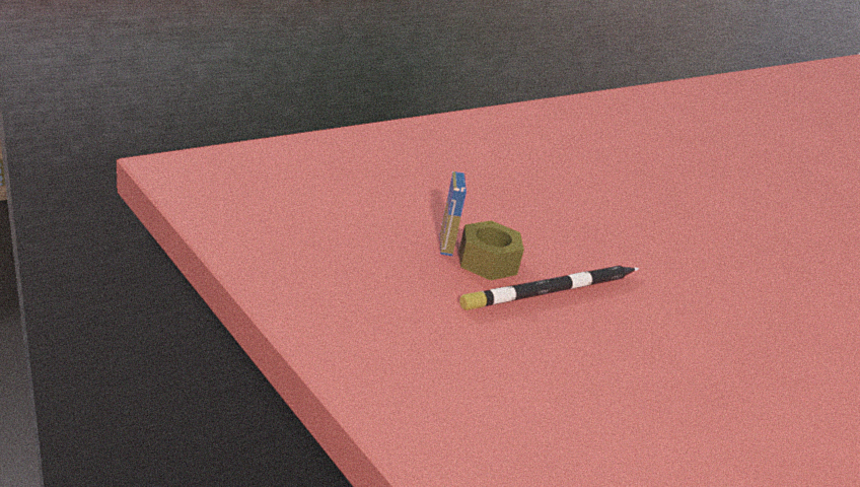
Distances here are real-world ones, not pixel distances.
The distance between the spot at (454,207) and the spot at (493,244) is 4.5 centimeters.
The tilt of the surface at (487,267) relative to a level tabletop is 90°.
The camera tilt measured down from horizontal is 31°.
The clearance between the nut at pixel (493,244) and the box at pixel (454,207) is 0.5 centimeters.
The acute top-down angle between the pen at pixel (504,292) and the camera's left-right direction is 29°.
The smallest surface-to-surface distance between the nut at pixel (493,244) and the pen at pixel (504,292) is 1.7 centimeters.
